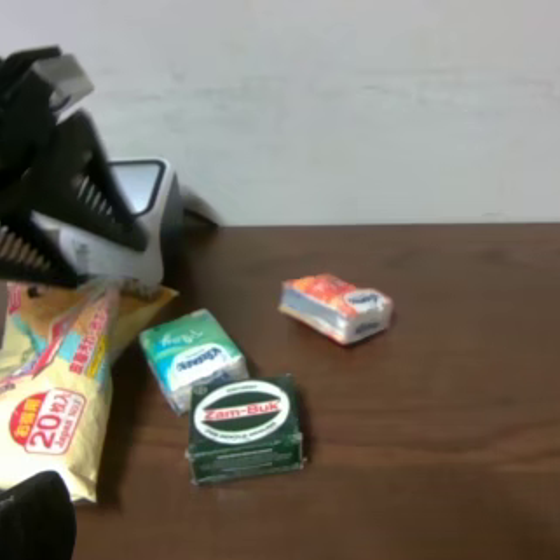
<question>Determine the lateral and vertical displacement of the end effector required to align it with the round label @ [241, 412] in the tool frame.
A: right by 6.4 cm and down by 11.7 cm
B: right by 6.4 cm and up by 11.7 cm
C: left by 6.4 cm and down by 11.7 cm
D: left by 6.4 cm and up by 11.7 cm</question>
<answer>C</answer>
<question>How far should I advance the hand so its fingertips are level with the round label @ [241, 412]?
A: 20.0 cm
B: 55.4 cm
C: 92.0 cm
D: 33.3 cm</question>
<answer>A</answer>
